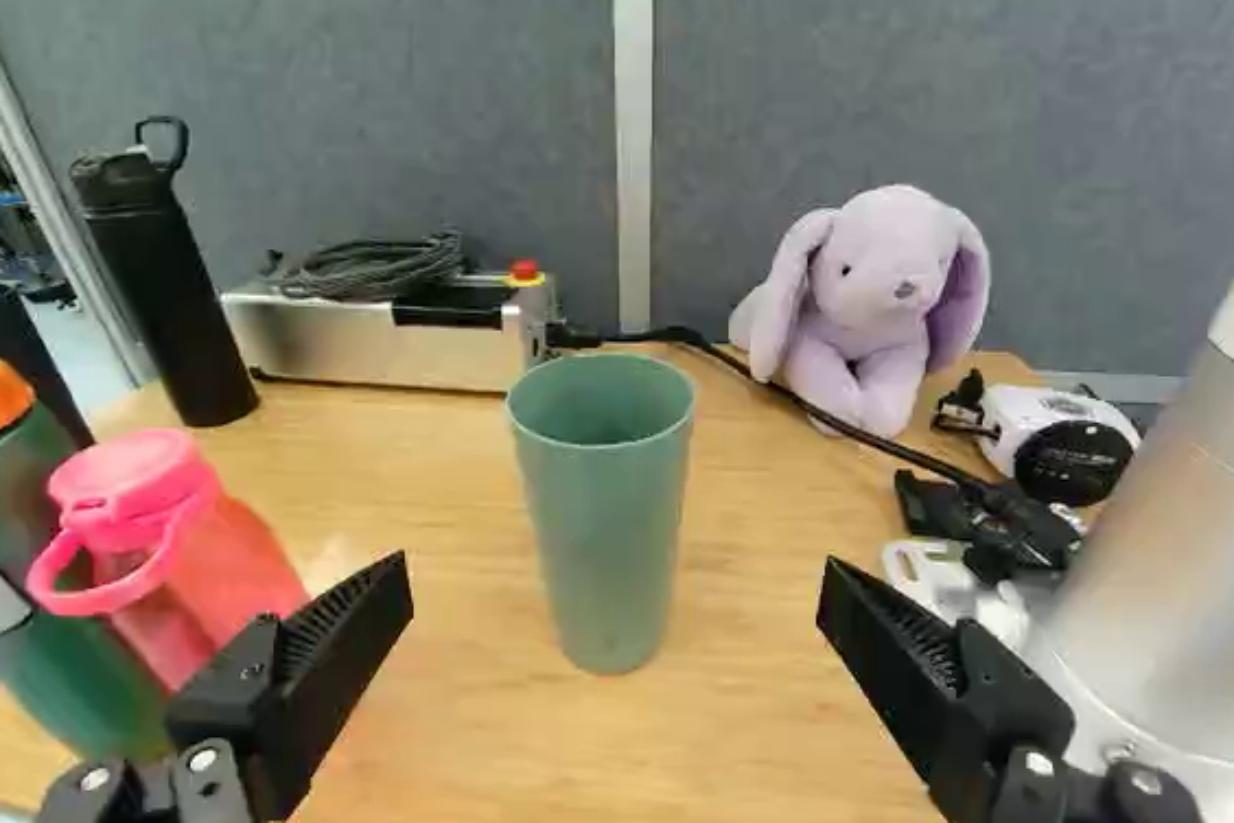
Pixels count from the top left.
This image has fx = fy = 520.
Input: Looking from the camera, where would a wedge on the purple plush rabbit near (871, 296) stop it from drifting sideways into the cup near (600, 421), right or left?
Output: Left.
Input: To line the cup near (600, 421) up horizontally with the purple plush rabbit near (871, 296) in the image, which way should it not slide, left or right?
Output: Left.
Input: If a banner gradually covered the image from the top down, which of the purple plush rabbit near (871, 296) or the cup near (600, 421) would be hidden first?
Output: The purple plush rabbit.
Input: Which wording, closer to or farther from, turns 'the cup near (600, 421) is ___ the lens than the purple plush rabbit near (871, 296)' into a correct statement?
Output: Closer to.
